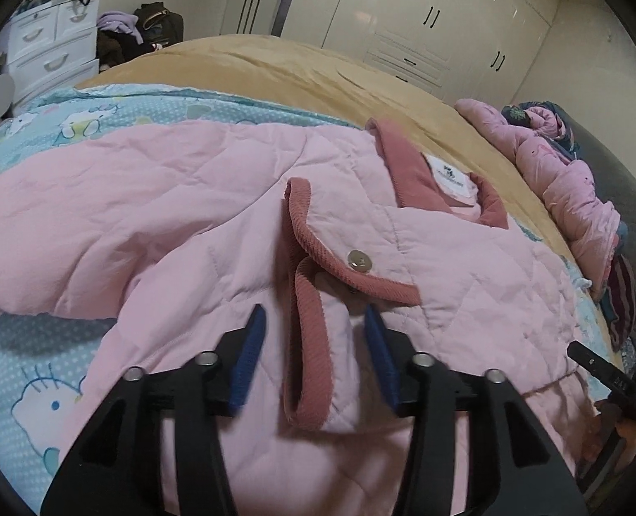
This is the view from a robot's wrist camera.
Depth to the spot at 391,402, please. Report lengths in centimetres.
Roughly 6.8 centimetres.
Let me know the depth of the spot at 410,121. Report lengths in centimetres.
I'd estimate 51.3 centimetres.
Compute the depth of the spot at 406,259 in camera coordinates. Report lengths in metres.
The depth is 0.145 metres.
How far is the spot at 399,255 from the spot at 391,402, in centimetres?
Looks like 9.3 centimetres.
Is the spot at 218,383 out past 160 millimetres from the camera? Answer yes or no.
No.
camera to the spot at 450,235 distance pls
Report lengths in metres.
Its depth is about 0.175 metres.
